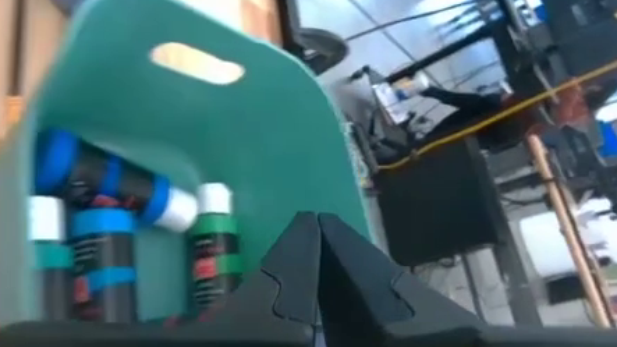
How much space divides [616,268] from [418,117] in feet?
4.79

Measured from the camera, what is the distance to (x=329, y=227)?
0.310 feet

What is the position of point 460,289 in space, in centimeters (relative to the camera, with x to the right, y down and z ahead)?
(89.7, 68.6, 274.6)

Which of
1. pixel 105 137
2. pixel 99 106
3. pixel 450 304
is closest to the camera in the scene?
pixel 450 304

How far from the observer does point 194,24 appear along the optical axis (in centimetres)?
21.4

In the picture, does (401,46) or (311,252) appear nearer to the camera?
(311,252)

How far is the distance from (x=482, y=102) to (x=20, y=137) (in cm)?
294.1

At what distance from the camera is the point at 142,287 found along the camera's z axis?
268 mm

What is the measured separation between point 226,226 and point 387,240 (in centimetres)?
234.9

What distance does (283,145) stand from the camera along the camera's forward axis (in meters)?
0.31

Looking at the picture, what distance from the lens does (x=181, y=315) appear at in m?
0.28

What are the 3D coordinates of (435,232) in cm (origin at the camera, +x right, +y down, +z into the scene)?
(66.4, 30.8, 243.0)

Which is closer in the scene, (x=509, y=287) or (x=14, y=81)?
(x=14, y=81)

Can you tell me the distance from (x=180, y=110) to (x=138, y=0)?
10.0 cm

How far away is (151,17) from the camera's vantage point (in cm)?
19.9

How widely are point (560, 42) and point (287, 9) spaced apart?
2116mm

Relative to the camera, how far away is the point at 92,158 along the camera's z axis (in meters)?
0.24

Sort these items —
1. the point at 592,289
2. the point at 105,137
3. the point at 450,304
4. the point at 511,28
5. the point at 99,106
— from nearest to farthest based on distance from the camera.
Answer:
the point at 450,304 → the point at 99,106 → the point at 105,137 → the point at 592,289 → the point at 511,28

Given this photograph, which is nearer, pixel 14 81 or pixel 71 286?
pixel 71 286

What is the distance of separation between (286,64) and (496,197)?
2320mm

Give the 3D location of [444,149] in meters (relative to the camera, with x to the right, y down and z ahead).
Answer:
(0.713, -0.126, 2.413)

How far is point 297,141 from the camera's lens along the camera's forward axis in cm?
30.4

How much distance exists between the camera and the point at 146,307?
266mm
